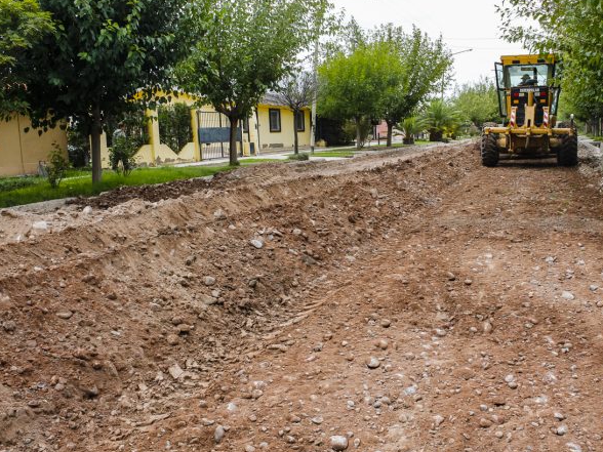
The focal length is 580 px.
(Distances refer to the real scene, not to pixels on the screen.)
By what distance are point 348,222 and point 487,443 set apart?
17.8 ft

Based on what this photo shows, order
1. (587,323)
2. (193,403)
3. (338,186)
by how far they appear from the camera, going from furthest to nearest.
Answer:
(338,186)
(587,323)
(193,403)

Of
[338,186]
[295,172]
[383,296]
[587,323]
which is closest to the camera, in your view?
[587,323]

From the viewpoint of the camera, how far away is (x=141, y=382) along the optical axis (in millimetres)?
3892

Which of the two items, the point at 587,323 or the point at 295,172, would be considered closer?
the point at 587,323

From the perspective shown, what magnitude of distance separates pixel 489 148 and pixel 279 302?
1238 centimetres

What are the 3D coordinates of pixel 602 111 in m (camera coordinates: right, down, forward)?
(16.94, -6.47, 32.10)

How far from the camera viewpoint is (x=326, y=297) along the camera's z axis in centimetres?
545

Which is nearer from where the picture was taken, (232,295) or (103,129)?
(232,295)

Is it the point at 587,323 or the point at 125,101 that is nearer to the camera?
the point at 587,323

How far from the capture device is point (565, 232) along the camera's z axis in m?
7.33

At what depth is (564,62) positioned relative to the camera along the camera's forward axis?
13041 millimetres

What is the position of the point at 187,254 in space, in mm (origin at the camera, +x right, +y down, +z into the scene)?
(-1125, 283, 5746)

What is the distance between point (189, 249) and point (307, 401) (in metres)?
2.76

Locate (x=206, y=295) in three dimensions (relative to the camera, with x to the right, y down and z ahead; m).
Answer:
(-0.84, 0.62, 5.19)

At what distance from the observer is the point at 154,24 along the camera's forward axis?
1083cm

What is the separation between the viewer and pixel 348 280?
6015 mm

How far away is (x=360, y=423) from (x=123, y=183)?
31.2 ft

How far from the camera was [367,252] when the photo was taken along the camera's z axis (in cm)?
731

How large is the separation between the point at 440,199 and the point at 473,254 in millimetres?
5136

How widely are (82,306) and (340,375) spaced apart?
2.00 metres

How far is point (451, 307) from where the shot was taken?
490 cm

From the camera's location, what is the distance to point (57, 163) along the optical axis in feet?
36.1
